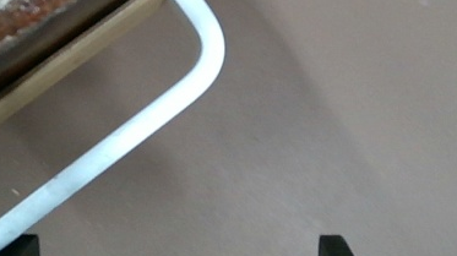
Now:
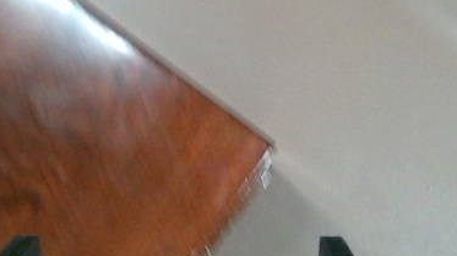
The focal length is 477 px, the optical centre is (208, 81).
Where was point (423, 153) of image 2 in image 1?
out of view
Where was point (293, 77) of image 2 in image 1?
out of view
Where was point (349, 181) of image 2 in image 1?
out of view
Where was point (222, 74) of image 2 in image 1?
out of view
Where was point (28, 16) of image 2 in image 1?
out of view
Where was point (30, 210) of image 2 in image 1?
out of view
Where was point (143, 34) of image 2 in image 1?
out of view
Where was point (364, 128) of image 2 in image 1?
out of view
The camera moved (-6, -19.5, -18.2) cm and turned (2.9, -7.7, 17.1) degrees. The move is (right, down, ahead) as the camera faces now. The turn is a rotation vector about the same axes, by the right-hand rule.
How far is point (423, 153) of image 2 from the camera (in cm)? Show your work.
Same point in image 1: out of view, so can't triangulate
Depth ≈ 49.0 cm
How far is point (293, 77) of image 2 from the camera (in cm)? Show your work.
Same point in image 1: out of view, so can't triangulate
Depth ≈ 50.8 cm
